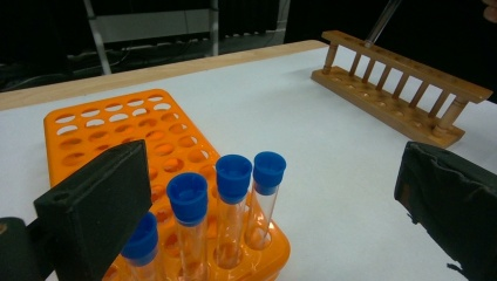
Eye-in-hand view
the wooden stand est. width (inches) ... 3.6
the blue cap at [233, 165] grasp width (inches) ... 0.6
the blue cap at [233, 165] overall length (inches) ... 0.9
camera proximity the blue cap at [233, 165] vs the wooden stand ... blue cap
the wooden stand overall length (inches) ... 8.4
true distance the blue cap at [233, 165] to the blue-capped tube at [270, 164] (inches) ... 0.9
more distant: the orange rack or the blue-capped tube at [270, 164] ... orange rack
